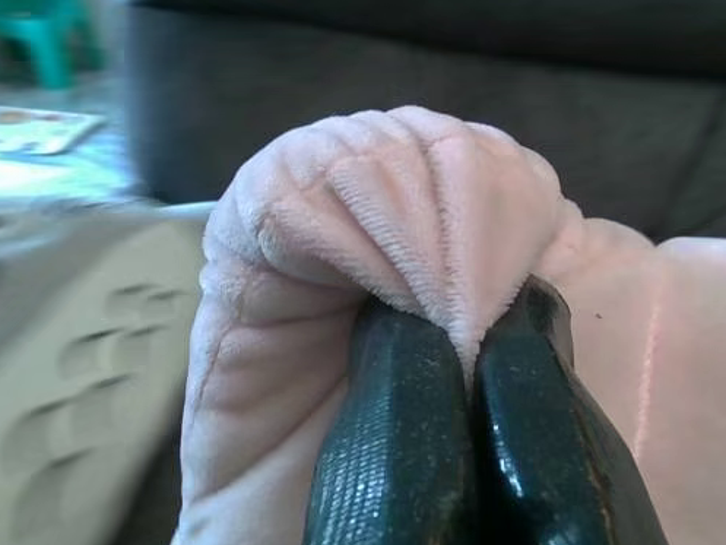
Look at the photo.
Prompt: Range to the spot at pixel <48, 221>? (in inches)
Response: Approx. 14.6 inches.

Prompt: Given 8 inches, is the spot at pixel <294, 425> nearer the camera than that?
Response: Yes.

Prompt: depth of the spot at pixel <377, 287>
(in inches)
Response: Approx. 3.2 inches.

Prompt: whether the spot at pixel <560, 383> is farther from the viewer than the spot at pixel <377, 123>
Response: No.

